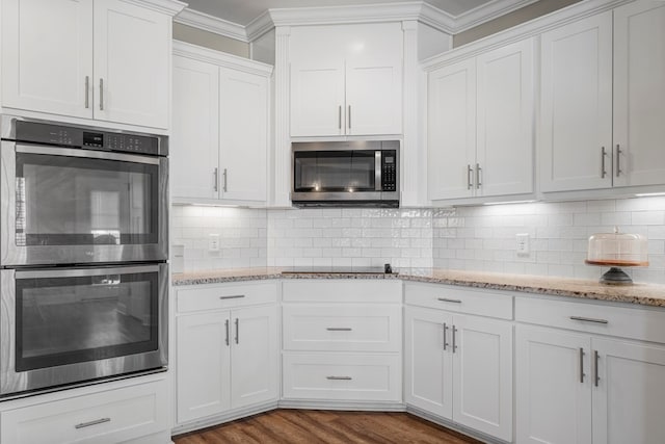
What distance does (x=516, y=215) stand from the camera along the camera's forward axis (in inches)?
127

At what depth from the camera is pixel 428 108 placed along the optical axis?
11.2 feet

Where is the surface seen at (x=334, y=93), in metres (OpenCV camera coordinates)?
(0.01, -0.90, 3.43)

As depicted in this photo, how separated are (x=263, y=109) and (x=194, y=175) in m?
0.72

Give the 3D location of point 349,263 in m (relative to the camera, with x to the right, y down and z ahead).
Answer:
(0.13, 0.32, 3.79)

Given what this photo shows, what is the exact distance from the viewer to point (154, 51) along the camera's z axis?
2.62 metres

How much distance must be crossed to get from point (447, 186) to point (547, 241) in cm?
71

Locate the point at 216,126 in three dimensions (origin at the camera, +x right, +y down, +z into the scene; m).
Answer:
(-0.77, -0.64, 3.28)

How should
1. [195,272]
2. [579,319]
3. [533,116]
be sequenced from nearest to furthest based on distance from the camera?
[579,319]
[533,116]
[195,272]

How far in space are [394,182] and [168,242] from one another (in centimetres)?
155

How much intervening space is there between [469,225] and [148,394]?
2338 mm

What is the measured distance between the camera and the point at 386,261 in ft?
12.3

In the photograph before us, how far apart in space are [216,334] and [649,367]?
2221mm

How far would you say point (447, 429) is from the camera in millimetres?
2938

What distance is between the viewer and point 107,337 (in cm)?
245

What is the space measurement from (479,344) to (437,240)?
1.13 m

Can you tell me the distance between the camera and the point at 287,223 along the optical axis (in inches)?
152

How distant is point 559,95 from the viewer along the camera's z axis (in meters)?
2.70

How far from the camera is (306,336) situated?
323 centimetres

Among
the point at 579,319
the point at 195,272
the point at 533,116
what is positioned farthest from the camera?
the point at 195,272

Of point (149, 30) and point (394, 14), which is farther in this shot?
point (394, 14)

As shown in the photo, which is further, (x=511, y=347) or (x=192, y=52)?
(x=192, y=52)
